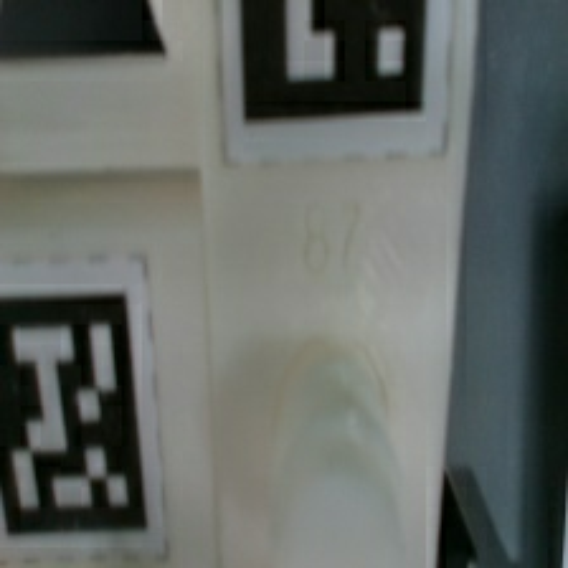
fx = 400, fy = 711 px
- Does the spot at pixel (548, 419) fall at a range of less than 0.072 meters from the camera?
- No
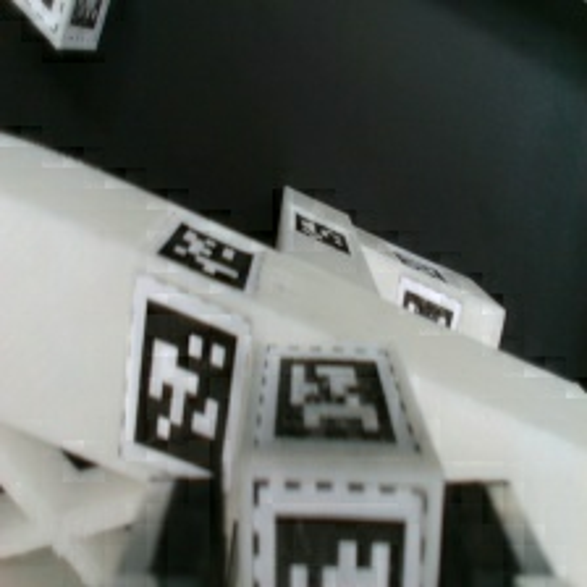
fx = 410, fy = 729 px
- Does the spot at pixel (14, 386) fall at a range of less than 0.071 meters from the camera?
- No
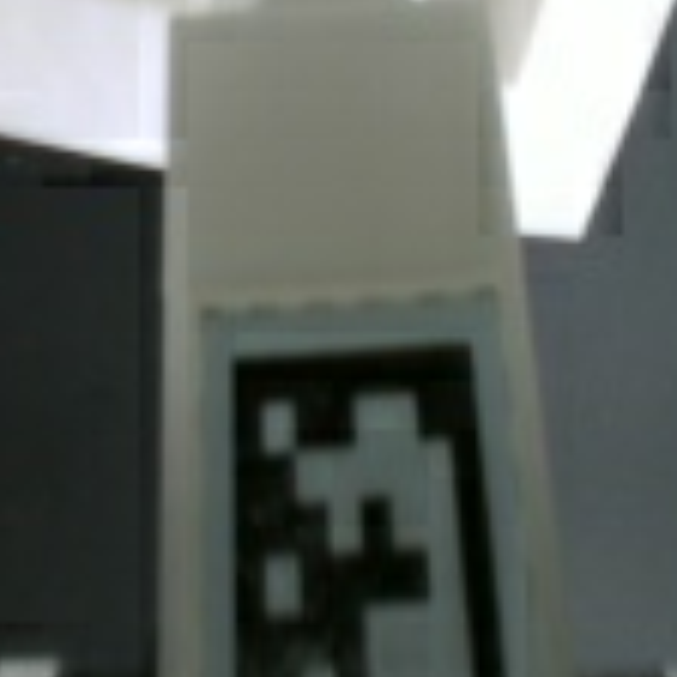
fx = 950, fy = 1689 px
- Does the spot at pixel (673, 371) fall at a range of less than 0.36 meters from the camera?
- Yes
